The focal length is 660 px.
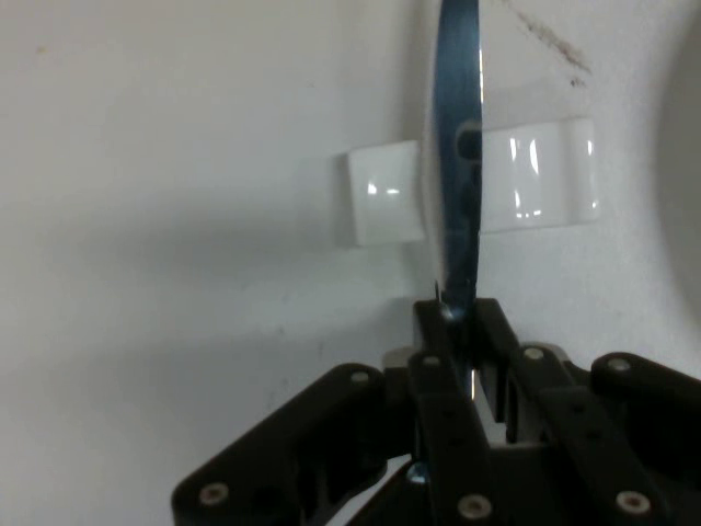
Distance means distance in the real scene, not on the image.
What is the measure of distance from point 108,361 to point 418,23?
0.157 m

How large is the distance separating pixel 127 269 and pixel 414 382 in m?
0.135

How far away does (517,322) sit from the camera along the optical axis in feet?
0.711

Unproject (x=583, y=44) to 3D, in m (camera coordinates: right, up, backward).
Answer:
(0.072, 0.068, -0.208)

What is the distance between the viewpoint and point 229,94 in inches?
8.83

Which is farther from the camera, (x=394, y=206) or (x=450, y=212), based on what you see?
(x=394, y=206)

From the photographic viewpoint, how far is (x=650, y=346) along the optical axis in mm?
212

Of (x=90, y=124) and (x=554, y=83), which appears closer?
(x=554, y=83)

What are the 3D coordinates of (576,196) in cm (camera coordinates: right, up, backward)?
(6.7, 1.9, -19.7)

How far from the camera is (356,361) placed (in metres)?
0.225

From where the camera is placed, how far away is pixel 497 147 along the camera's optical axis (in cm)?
19.7

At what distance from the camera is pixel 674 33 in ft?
0.671

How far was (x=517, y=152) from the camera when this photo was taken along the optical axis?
19.7 centimetres

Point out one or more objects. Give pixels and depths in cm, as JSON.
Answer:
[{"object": "knife", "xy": [459, 164], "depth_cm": 17.3}]

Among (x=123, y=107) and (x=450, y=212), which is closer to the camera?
(x=450, y=212)

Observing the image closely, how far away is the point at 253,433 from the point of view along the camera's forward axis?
123 millimetres

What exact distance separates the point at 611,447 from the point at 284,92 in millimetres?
158

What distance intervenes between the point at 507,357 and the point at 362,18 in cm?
12.4
